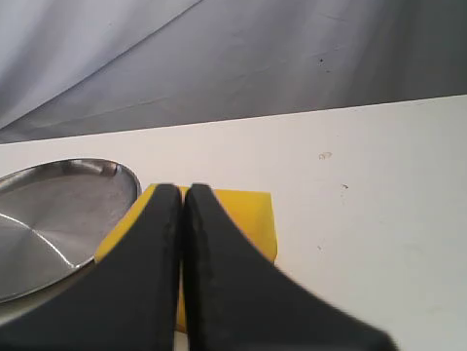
- lateral offset of the sponge @ column 253, row 216 from the gripper fingers (inches)?
- Right by 2.5 inches
- How far off is the sponge @ column 253, row 216 from whoever took this picture (inches)?
- 15.4 inches
